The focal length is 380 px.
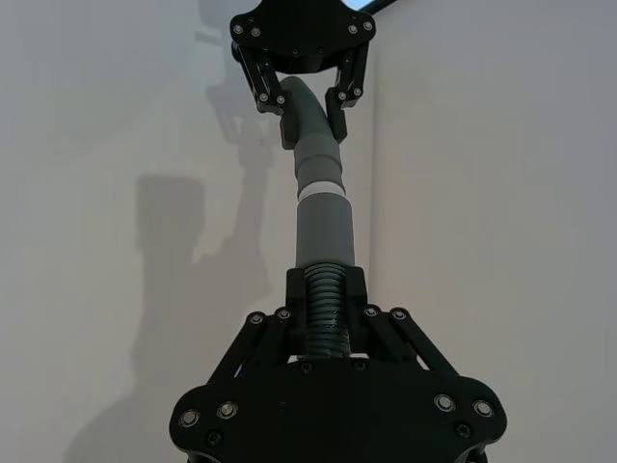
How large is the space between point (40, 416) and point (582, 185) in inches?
20.09

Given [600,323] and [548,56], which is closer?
[600,323]

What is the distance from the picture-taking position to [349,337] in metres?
0.155

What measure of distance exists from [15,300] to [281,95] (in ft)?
0.694

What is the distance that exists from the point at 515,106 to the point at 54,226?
50.8 centimetres

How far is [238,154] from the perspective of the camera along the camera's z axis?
1.217 feet

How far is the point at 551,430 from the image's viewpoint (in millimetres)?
348

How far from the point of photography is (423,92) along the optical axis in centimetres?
57.1

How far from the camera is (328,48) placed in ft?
0.710

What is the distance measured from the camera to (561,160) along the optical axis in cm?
41.8

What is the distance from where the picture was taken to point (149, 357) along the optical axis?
283 mm

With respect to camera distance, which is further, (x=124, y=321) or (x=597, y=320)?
(x=597, y=320)

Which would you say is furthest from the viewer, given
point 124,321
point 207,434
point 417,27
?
point 417,27

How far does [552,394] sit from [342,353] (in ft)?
1.033

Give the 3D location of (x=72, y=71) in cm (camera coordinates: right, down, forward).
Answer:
(-18.1, -12.2, 28.6)

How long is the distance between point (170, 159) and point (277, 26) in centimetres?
15.9

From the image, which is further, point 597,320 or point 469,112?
point 469,112

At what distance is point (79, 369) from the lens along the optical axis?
9.97 inches

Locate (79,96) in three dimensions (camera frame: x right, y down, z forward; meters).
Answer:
(-0.176, -0.103, 0.286)

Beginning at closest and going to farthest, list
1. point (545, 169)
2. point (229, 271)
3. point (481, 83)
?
1. point (229, 271)
2. point (545, 169)
3. point (481, 83)

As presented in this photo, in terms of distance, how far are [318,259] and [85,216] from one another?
198 millimetres

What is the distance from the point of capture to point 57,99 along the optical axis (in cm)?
27.6

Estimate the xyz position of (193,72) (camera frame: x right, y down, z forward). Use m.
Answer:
(-0.110, -0.149, 0.354)
